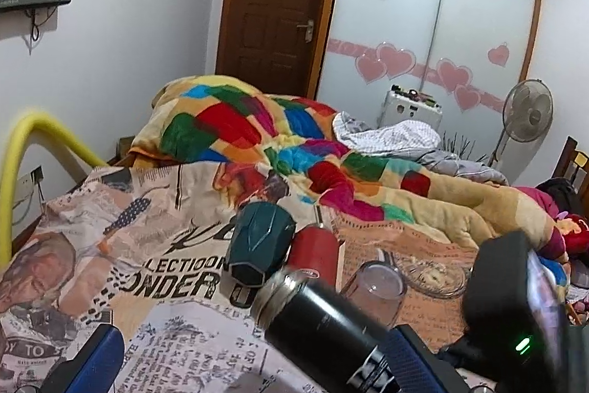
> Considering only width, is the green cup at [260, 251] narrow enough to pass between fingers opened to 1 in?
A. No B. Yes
A
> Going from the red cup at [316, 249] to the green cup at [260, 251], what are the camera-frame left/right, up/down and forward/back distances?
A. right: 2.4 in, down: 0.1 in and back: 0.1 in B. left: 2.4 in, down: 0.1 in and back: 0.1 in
B
